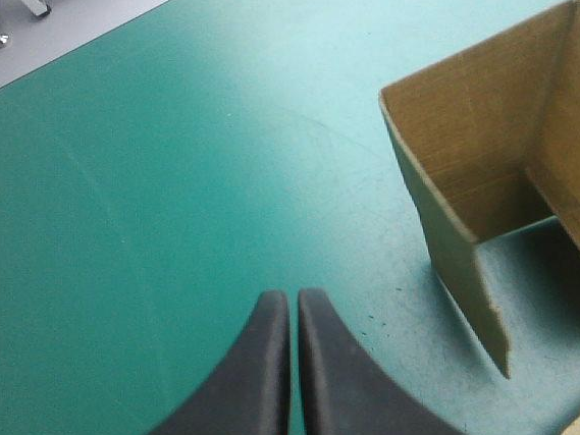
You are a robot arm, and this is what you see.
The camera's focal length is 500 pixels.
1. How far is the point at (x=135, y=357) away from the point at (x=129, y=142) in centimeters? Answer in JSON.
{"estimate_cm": 21.5}
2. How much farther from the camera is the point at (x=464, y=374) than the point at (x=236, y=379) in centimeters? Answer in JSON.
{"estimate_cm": 27.3}
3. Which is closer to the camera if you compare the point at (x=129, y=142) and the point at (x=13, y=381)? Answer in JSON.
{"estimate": "point at (x=13, y=381)"}
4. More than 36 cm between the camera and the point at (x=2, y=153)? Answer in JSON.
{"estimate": true}
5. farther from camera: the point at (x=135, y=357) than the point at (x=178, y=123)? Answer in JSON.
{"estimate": false}
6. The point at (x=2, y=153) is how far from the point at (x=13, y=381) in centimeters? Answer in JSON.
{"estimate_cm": 25.0}
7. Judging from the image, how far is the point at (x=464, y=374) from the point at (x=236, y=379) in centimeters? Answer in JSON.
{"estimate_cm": 31.2}
